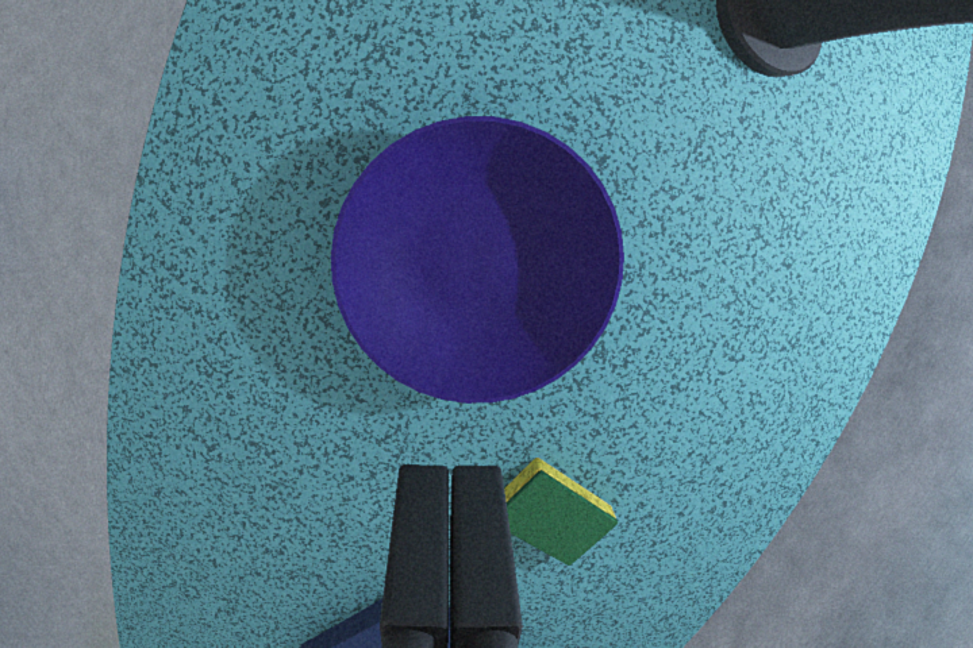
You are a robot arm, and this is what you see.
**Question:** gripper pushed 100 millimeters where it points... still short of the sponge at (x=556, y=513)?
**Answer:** yes

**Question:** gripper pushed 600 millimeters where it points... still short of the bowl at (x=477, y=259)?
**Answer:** no

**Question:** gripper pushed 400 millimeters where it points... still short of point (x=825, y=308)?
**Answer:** no

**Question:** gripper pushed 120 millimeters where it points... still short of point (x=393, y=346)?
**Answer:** yes

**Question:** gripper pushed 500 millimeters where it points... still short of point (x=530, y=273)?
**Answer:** no

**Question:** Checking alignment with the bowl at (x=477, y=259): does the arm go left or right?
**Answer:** Pretty sure it's right.

